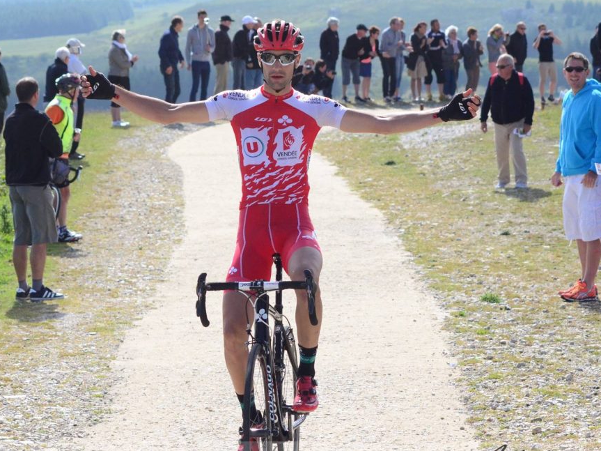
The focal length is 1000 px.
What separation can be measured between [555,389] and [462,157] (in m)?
14.5

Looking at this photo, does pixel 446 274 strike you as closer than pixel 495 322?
No

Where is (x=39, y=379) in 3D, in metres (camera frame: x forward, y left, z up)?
(9.06, 2.37, -1.40)

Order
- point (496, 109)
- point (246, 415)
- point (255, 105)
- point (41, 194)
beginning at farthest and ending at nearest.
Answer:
point (496, 109)
point (41, 194)
point (255, 105)
point (246, 415)

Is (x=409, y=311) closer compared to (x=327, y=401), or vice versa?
(x=327, y=401)

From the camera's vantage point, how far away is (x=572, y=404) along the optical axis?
816cm

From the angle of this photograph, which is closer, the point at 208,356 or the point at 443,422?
the point at 443,422

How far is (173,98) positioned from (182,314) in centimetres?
1802

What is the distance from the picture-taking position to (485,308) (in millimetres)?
11391

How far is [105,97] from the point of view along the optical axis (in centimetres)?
651

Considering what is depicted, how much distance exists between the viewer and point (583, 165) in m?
11.3

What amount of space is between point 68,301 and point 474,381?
17.8 ft

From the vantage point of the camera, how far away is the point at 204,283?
19.7ft

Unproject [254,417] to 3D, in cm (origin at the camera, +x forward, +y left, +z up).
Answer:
(604, 28, -115)

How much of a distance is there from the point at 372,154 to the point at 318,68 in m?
6.94

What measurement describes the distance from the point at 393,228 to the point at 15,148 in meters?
6.67

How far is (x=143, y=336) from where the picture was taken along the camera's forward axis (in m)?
10.7

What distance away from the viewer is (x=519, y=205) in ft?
57.0

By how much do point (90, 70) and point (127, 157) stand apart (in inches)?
692

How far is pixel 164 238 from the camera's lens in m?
16.0

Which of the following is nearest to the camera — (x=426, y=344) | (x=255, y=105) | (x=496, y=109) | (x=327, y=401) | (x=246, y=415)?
(x=246, y=415)

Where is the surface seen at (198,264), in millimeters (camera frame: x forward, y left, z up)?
(14083, 1442, -549)

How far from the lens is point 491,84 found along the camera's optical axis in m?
18.5
